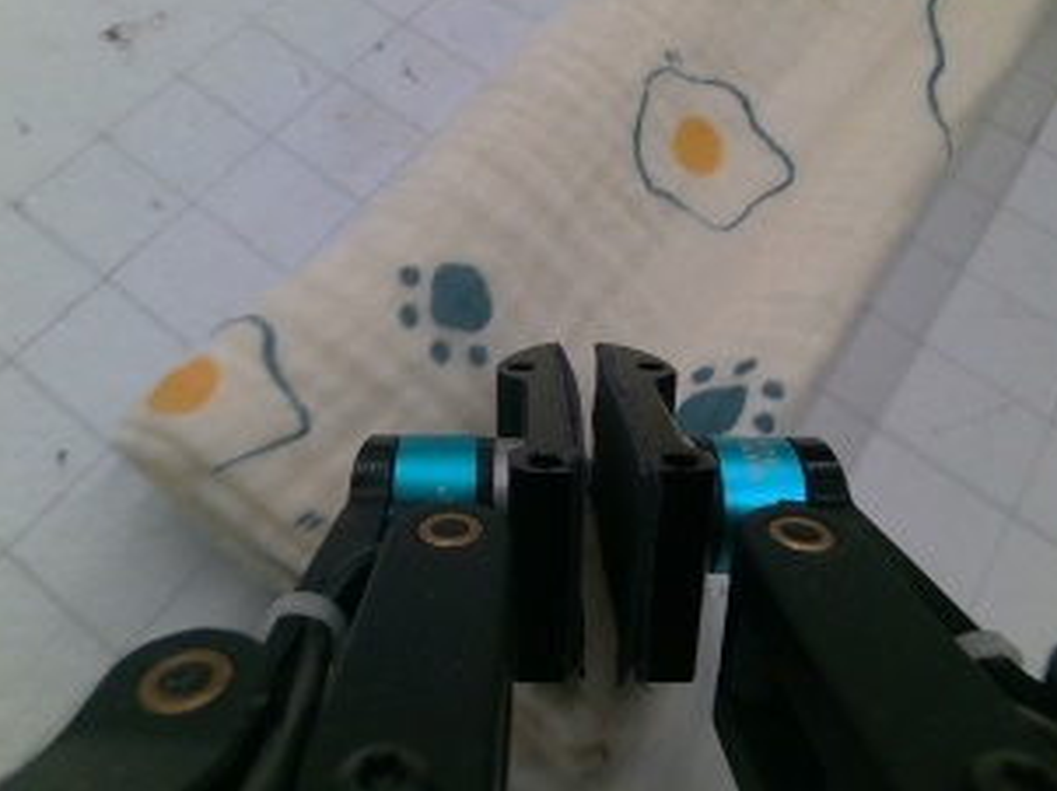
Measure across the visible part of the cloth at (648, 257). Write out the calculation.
Actual size ~ 7.4 cm
Edges: (490, 84), (794, 417)
Size in pixels = sqrt((794 - 490)**2 + (417 - 84)**2) = 451 px
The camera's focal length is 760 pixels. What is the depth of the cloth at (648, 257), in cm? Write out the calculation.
Distance from the camera = focal length * actual size / size in pixels = 760 * 7.4 / 451 = 12.5 cm
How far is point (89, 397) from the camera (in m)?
0.120
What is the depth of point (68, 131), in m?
0.142
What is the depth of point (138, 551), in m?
0.111
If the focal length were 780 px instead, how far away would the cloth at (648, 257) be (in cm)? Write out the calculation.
Distance from the camera = focal length * actual size / size in pixels = 780 * 7.4 / 451 = 12.8 cm
